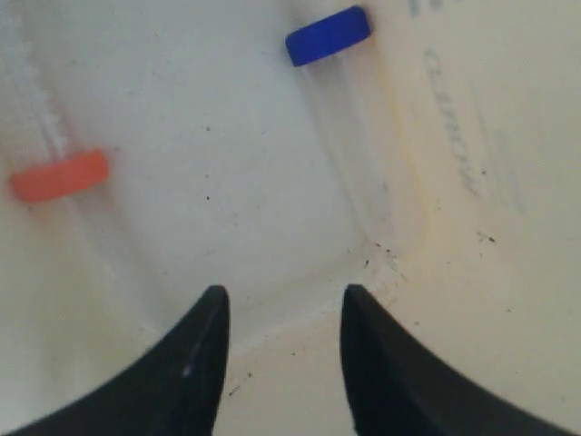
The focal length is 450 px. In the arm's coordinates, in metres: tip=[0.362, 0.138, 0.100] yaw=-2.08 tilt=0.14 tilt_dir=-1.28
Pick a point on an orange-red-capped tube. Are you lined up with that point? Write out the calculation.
Orange-red-capped tube: at (59, 175)
Going straight down, the gripper lands at: (264, 215)
Error right in the picture ≈ -0.086 m
Error up in the picture ≈ 0.022 m
Picture right, in the arm's axes = (cos(yaw), sin(yaw)) = (cos(-2.08), sin(-2.08)) = (-0.487, -0.873)
Picture up, in the arm's axes = (-sin(yaw), cos(yaw)) = (0.873, -0.487)
Move = error right · picture right + error up · picture up = -0.086 · (-0.487, -0.873) + 0.022 · (0.873, -0.487) = (0.061, 0.064) m
New position = tip + move = (0.362, 0.138) + (0.061, 0.064) = (0.423, 0.202) m
Length of the move = √(0.061² + 0.064²) = 0.088 m
Lined up (within 0.02 m)? 0.088 ≥ 0.02, so no
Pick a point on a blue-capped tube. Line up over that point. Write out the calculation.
Blue-capped tube: at (329, 34)
Going straight down, the gripper lands at: (264, 215)
Error right in the picture ≈ 0.023 m
Error up in the picture ≈ 0.080 m
Picture right, in the arm's axes = (cos(yaw), sin(yaw)) = (cos(-2.08), sin(-2.08)) = (-0.487, -0.873)
Picture up, in the arm's axes = (-sin(yaw), cos(yaw)) = (0.873, -0.487)
Move = error right · picture right + error up · picture up = 0.023 · (-0.487, -0.873) + 0.080 · (0.873, -0.487) = (0.059, -0.059) m
New position = tip + move = (0.362, 0.138) + (0.059, -0.059) = (0.421, 0.079) m
Length of the move = √(0.059² + (-0.059)²) = 0.083 m
Lined up already (within 0.02 m)? 0.083 ≥ 0.02, so no
